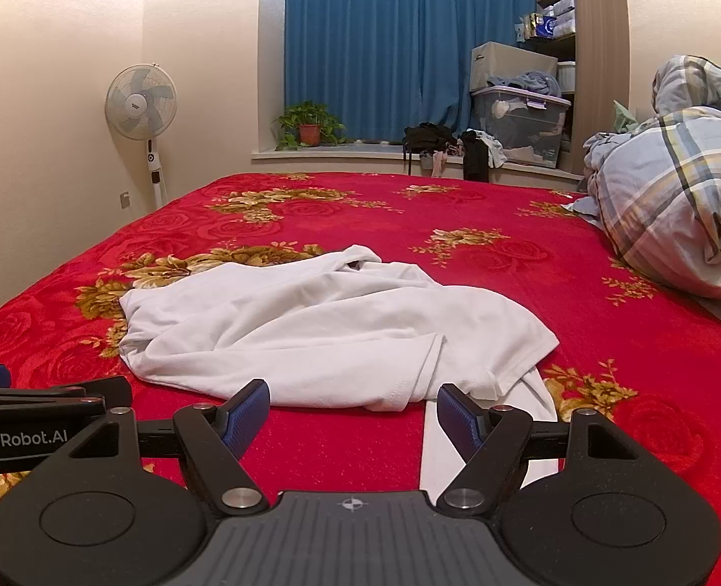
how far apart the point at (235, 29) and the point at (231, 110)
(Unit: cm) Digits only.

52

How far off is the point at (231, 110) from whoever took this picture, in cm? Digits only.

193

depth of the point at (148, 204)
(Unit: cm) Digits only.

206

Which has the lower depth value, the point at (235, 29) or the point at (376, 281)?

point at (376, 281)

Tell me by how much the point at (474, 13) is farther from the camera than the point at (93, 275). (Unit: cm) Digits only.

148

